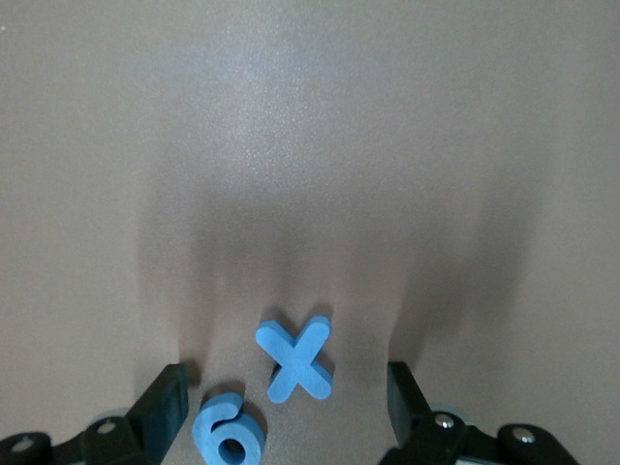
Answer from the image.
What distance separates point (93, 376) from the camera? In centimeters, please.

15.1

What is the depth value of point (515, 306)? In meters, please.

0.147

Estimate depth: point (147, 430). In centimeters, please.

11.5

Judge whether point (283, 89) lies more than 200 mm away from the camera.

No

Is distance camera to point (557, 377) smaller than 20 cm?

Yes

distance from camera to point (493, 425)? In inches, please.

6.0

